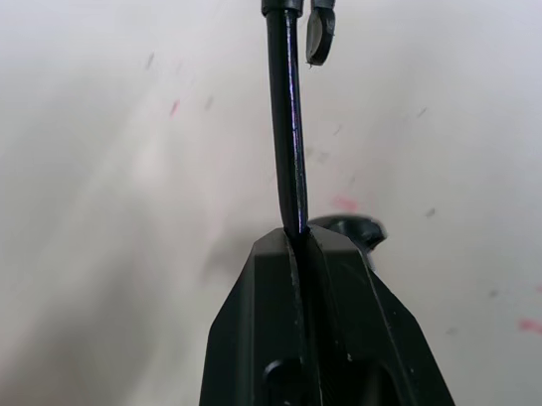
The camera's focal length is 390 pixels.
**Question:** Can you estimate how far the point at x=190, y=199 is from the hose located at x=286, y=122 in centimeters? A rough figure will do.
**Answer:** 9 centimetres

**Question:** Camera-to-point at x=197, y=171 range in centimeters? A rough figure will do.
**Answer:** 18 centimetres

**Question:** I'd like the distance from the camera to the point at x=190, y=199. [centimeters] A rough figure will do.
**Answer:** 17 centimetres

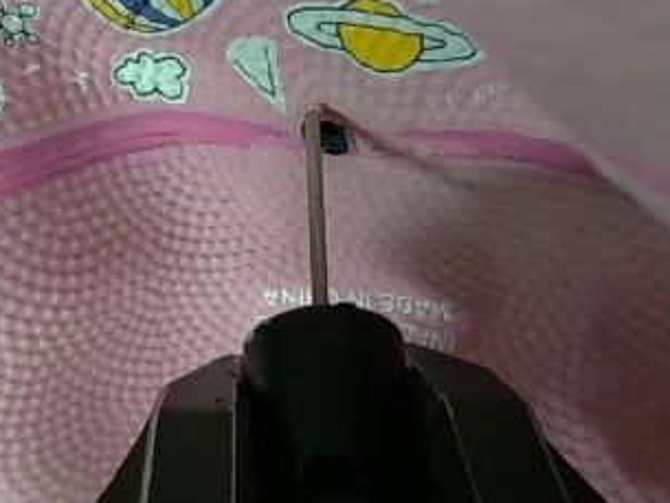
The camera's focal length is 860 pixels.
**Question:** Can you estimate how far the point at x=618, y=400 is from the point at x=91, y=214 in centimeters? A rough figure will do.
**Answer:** 7 centimetres

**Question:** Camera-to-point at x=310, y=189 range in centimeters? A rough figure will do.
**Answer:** 11 centimetres

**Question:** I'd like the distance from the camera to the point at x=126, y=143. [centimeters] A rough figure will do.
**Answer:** 12 centimetres

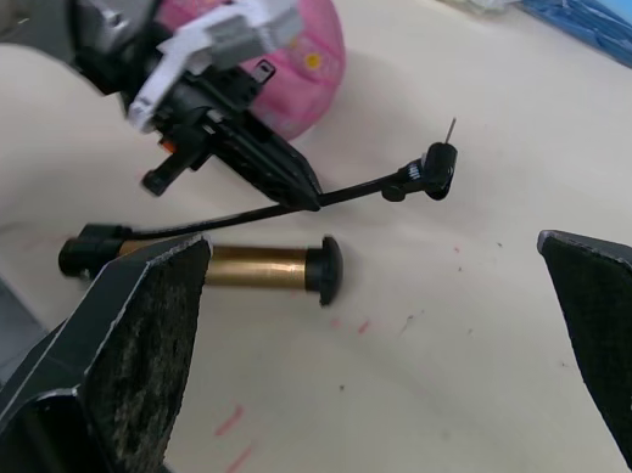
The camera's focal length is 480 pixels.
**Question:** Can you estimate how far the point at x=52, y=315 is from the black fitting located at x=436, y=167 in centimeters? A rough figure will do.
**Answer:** 26 centimetres

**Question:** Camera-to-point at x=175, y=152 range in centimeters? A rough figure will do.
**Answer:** 26 centimetres

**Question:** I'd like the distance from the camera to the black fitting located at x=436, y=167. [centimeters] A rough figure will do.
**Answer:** 25 centimetres

